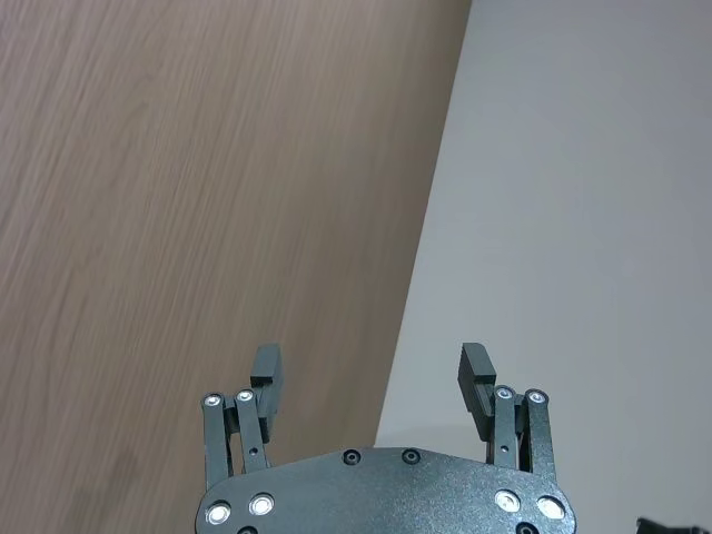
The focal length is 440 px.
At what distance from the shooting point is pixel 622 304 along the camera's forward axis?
0.715 m

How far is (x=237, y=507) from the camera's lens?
116mm

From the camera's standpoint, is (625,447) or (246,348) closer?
(246,348)

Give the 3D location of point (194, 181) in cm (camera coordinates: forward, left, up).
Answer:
(27.5, 10.1, 5.5)

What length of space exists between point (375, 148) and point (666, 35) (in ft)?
2.027

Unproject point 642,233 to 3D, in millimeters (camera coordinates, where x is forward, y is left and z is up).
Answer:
(722, -479, 60)

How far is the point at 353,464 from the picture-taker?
129 mm

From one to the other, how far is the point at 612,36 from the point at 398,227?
54.6 cm

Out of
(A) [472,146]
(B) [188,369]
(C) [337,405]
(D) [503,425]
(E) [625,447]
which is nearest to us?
(D) [503,425]

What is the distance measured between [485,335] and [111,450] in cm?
64.8

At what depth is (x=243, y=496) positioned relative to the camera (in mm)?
119

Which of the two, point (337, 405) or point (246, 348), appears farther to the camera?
point (337, 405)

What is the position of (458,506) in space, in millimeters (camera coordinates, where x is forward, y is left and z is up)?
(116, -28, -63)

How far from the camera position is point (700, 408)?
65.8cm

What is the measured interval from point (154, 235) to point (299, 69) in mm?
197

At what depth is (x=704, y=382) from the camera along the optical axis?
2.170 feet

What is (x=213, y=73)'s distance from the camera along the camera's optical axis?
0.898ft

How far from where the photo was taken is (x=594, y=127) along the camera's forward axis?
2.549 ft

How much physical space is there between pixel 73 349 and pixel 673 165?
2.848 feet

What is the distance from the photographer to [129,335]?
0.817ft

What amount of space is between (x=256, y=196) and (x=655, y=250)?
681 mm

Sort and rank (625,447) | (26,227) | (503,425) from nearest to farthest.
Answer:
(503,425), (26,227), (625,447)

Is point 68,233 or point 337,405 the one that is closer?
point 68,233
